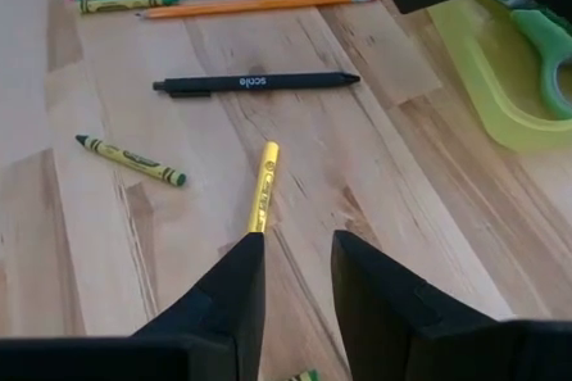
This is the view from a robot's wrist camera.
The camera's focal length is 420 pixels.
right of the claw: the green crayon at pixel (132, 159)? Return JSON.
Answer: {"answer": false}
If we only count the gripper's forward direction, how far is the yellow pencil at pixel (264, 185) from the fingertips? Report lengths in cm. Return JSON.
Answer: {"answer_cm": 13.8}
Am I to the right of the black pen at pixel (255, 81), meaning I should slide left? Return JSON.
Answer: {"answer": true}
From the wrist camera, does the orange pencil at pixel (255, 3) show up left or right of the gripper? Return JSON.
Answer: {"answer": "left"}
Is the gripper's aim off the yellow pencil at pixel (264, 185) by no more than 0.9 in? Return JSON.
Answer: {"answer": false}
